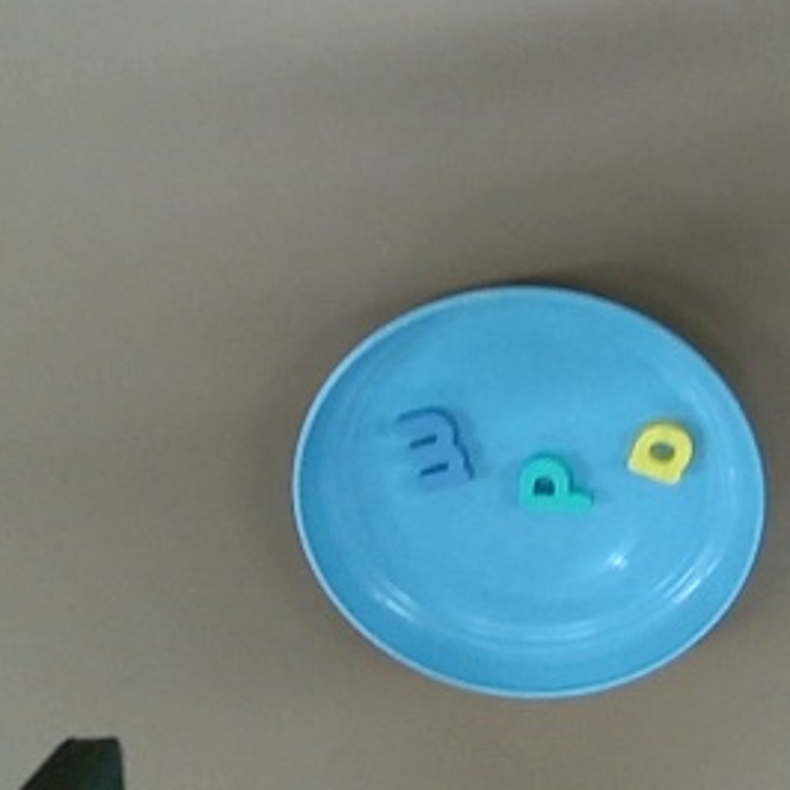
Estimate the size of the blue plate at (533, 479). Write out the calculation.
True size ≈ 19.6 cm
Opposite edges: (295, 493), (761, 493)
Size in pixels = 761 - 295 = 466 px
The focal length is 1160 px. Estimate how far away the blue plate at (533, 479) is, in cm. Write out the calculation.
Depth = focal length × true size / size in pixels = 1160 × 19.6 / 466 = 48.8 cm
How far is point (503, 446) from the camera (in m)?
0.49
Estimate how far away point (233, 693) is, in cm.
55.7
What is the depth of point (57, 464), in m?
0.51
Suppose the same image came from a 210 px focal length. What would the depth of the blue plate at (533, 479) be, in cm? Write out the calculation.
Depth = focal length × true size / size in pixels = 210 × 19.6 / 466 = 8.8 cm
